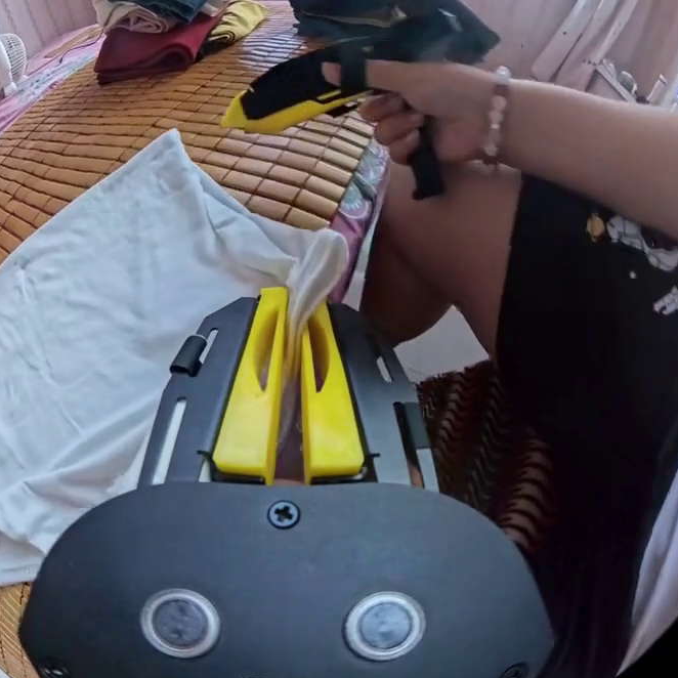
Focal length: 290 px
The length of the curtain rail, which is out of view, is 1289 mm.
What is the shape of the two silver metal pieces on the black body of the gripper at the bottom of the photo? The two silver metal pieces are round.
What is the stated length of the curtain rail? 1289 mm
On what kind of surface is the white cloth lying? The white cloth is lying on a brown mat made of small rectangular tiles.
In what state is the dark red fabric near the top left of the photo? Folded
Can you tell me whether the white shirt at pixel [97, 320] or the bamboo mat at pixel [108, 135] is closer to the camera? white shirt
